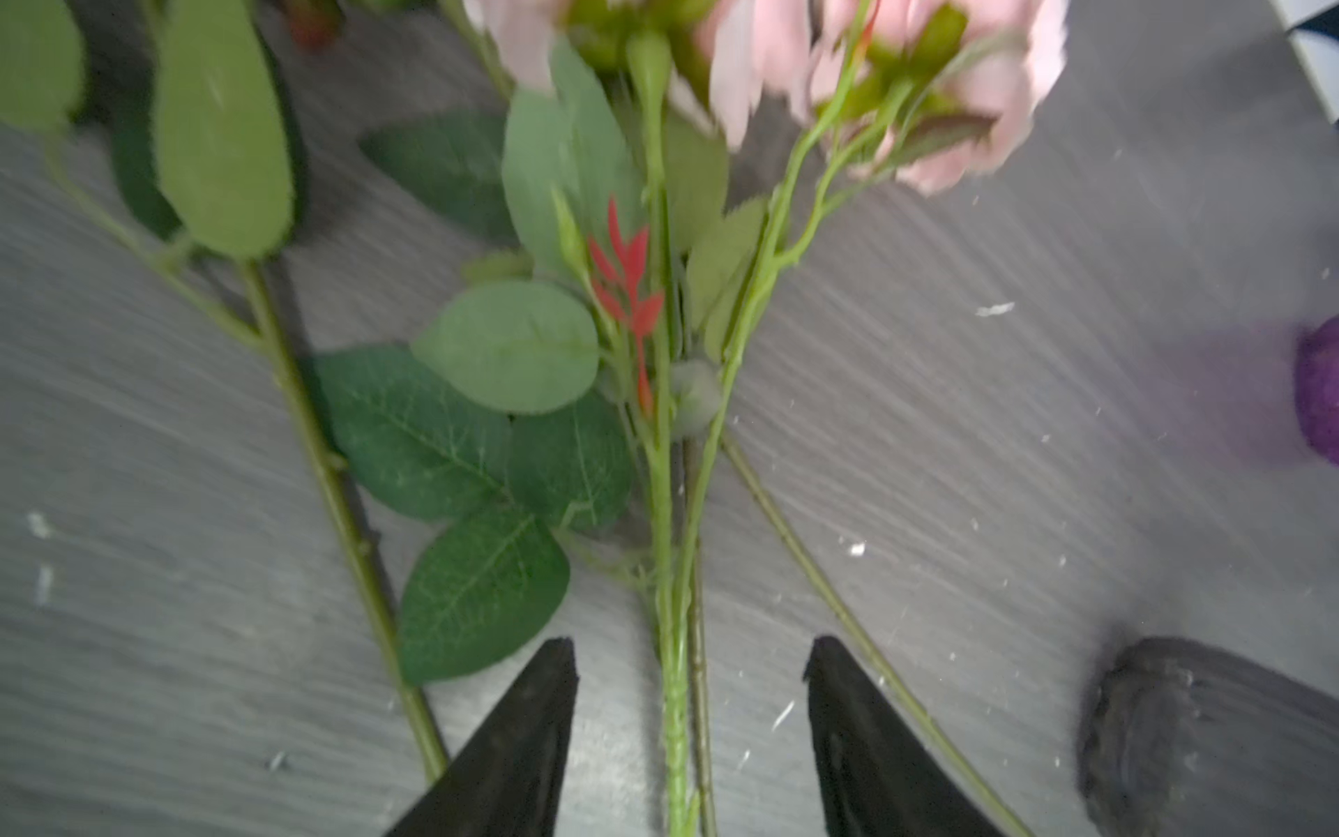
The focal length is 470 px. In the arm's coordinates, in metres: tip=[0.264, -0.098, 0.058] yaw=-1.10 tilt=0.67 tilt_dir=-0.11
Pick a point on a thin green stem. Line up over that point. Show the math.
Thin green stem: at (360, 553)
Where the gripper would land: (617, 600)
Error right in the picture ≈ -0.063 m
Error up in the picture ≈ 0.019 m
Picture right, in the arm's axes = (cos(yaw), sin(yaw)) = (cos(-1.10), sin(-1.10)) = (0.454, -0.891)
Picture up, in the arm's axes = (-sin(yaw), cos(yaw)) = (0.891, 0.454)
Move = error right × picture right + error up × picture up = -0.063 × (0.454, -0.891) + 0.019 × (0.891, 0.454) = (-0.012, 0.065) m
Target = tip + move = (0.264, -0.098) + (-0.012, 0.065) = (0.252, -0.033) m
Length of the move = √((-0.012)² + 0.065²) = 0.066 m
Lined up before the move (within 0.02 m)? 0.066 ≥ 0.02, so no
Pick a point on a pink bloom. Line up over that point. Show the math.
Pink bloom: at (1006, 85)
Where the gripper would land: (617, 600)
Error right in the picture ≈ 0.093 m
Error up in the picture ≈ 0.136 m
Picture right, in the arm's axes = (cos(yaw), sin(yaw)) = (cos(-1.10), sin(-1.10)) = (0.454, -0.891)
Picture up, in the arm's axes = (-sin(yaw), cos(yaw)) = (0.891, 0.454)
Move = error right × picture right + error up × picture up = 0.093 × (0.454, -0.891) + 0.136 × (0.891, 0.454) = (0.163, -0.021) m
Target = tip + move = (0.264, -0.098) + (0.163, -0.021) = (0.427, -0.119) m
Length of the move = √(0.163² + (-0.021)²) = 0.164 m
Lined up before the move (within 0.02 m)? 0.164 ≥ 0.02, so no
